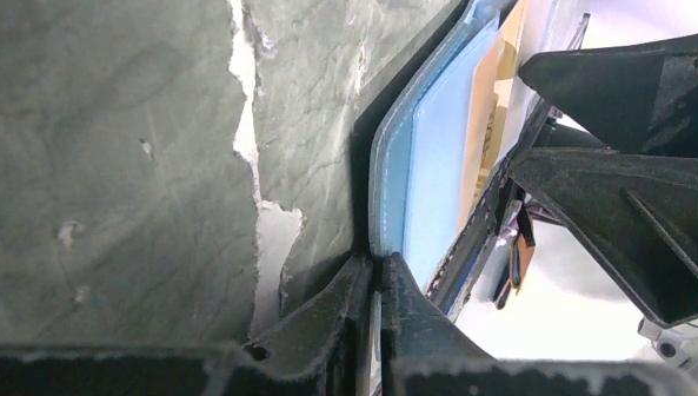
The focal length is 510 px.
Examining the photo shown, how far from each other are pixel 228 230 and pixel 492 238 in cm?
37.1

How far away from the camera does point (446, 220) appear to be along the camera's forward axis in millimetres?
189

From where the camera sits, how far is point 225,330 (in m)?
0.097

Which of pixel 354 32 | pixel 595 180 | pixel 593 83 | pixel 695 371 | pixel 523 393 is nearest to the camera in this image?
pixel 523 393

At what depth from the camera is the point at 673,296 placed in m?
0.170

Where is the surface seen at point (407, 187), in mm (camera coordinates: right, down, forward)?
(16, -3, 137)

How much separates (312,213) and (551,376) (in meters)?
0.084

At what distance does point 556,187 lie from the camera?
163mm

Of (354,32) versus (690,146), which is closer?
(354,32)

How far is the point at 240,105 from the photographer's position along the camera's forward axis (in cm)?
7.8

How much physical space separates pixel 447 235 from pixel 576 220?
0.050 m

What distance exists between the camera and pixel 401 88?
0.135 meters

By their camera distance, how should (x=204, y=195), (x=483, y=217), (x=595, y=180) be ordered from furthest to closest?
(x=483, y=217) → (x=595, y=180) → (x=204, y=195)

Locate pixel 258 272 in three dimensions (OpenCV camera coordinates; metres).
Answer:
(-0.017, 0.015, 0.101)

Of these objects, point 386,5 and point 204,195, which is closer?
point 204,195

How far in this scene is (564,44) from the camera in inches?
19.06

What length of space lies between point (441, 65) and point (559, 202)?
0.068 metres

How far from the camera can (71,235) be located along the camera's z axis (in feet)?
0.198

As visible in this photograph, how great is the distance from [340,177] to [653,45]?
0.150m

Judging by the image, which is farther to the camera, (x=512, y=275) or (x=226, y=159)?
(x=512, y=275)

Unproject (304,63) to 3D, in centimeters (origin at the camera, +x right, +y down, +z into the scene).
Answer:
(-0.8, -2.4, 9.0)

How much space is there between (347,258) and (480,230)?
244 mm

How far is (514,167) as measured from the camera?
0.547 feet
